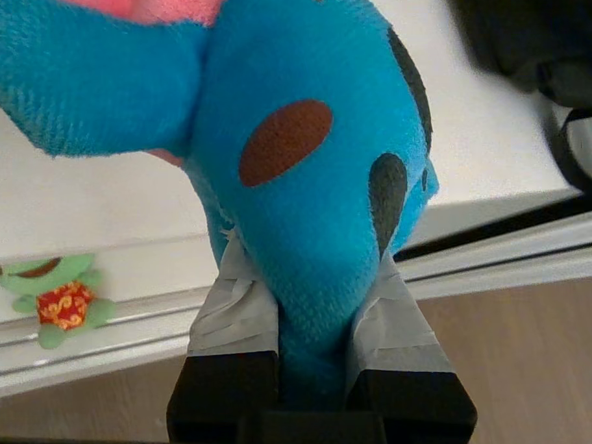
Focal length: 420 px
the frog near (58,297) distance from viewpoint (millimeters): 564
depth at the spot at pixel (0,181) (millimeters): 239
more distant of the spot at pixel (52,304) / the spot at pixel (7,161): spot at pixel (52,304)
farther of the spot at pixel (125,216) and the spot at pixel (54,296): spot at pixel (54,296)
